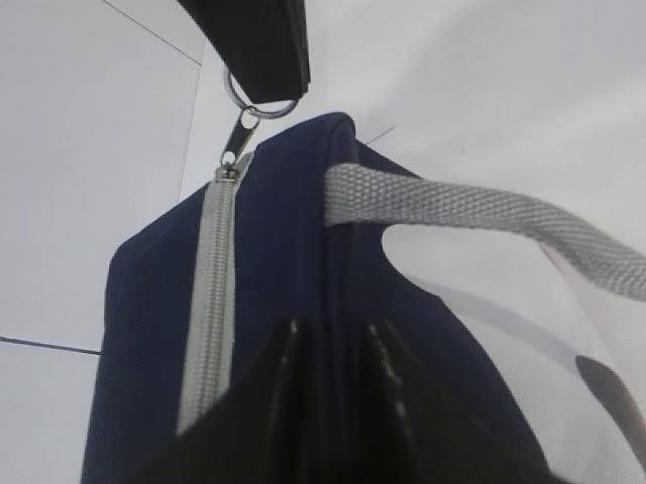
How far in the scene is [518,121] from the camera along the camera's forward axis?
33.3cm

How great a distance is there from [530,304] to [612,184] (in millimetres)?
81

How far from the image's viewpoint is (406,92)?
411mm

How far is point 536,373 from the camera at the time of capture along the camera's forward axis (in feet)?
0.894

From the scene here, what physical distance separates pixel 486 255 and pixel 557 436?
4.26 inches

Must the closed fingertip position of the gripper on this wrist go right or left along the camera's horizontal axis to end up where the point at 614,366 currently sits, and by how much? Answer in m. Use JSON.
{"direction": "right", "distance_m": 0.143}

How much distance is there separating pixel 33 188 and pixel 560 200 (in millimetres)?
446

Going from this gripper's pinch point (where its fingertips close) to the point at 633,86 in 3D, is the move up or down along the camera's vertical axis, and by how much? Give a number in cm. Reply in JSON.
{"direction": "up", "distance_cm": 11.7}

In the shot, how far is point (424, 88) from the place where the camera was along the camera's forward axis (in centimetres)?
39.9

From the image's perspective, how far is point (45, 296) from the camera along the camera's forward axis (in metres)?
0.451

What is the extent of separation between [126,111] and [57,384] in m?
0.298

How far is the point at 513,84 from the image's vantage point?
346 mm

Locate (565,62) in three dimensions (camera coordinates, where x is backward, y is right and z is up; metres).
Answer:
(-0.326, 0.158, 0.107)

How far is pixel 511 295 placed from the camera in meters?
0.296

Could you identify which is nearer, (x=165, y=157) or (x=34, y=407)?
(x=34, y=407)

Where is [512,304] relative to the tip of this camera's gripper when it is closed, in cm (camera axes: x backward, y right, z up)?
(-17.5, 10.9, -1.1)

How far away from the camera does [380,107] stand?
1.397 ft

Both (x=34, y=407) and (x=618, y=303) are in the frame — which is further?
(x=34, y=407)

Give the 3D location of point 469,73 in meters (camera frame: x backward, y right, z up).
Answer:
(-0.375, 0.110, 0.115)

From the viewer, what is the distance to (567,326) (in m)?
0.271

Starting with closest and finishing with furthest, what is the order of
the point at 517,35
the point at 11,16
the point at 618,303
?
the point at 618,303, the point at 517,35, the point at 11,16

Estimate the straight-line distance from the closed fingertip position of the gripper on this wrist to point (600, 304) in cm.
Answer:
20.3

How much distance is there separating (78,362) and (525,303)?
38.8 cm

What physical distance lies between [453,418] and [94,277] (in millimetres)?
473

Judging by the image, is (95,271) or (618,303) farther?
(95,271)

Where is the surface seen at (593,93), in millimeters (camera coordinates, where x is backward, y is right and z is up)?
(-306, 165, 81)

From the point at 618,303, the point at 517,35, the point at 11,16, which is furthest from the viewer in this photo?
the point at 11,16
